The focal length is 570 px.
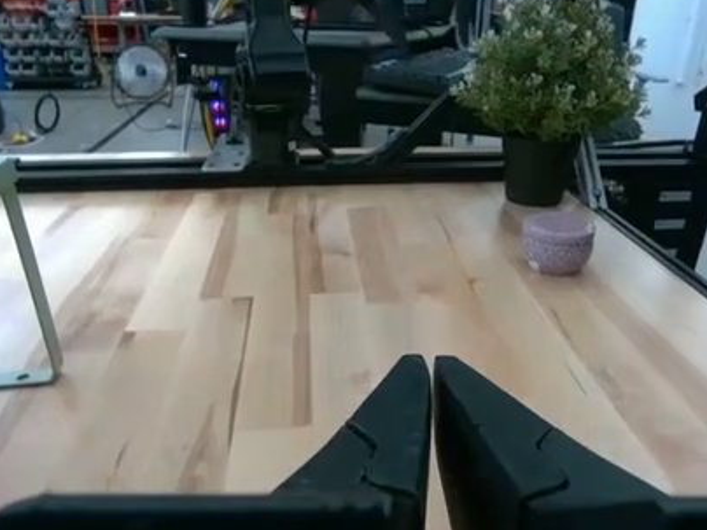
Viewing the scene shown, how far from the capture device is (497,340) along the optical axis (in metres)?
0.40

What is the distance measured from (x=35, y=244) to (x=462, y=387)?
56.1cm

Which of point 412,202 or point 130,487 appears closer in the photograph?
point 130,487

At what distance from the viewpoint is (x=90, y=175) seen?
27.11 inches

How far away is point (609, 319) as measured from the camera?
1.375 ft

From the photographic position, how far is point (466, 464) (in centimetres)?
7.7

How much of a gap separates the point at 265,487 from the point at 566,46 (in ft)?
1.58

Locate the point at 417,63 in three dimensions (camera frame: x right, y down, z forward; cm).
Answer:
(11.5, -35.8, 101.5)

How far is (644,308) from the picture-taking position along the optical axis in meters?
0.43

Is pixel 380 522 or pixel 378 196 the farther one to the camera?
pixel 378 196

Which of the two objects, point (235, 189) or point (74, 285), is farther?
point (235, 189)

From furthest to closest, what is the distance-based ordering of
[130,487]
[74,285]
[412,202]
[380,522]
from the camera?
[412,202] → [74,285] → [130,487] → [380,522]

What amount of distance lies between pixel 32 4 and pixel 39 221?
3.66 meters

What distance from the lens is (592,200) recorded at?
64.0 cm

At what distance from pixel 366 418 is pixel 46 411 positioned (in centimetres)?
31.5

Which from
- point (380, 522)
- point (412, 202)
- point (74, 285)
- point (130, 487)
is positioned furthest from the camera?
point (412, 202)

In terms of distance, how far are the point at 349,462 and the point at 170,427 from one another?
0.922 feet

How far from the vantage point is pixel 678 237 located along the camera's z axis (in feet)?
2.56

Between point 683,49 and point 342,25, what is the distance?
9.797 feet

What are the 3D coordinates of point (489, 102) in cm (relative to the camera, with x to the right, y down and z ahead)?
(14.1, -16.9, 58.6)

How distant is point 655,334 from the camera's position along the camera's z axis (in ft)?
1.31

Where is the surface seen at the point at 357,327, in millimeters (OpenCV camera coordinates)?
(4, 46, 411)

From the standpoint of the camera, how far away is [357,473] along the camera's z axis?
0.203ft
